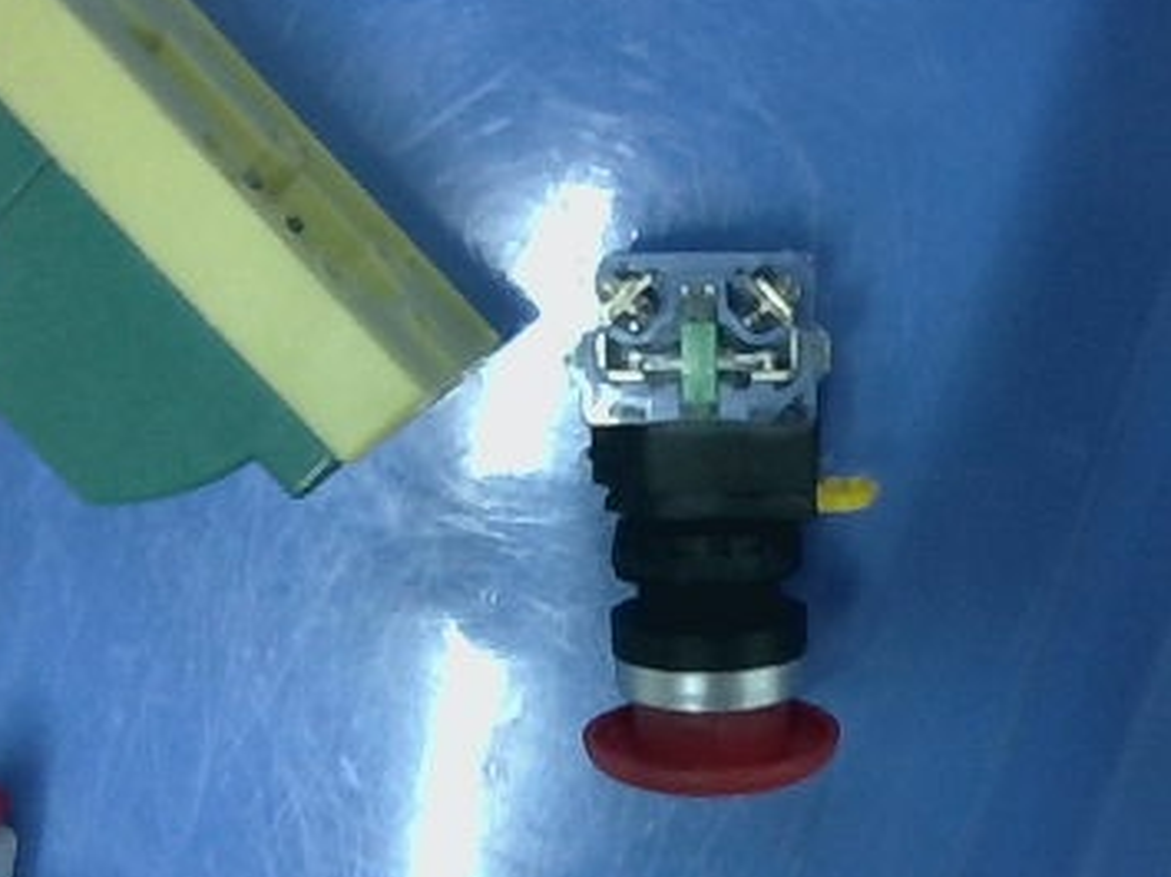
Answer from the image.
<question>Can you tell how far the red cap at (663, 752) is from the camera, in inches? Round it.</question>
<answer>It's about 9 in away.</answer>
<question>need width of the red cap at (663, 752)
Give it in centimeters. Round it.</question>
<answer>My estimate is 1 cm.</answer>
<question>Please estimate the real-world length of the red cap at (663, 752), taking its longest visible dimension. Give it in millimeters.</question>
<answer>Around 36 mm, longest side.</answer>
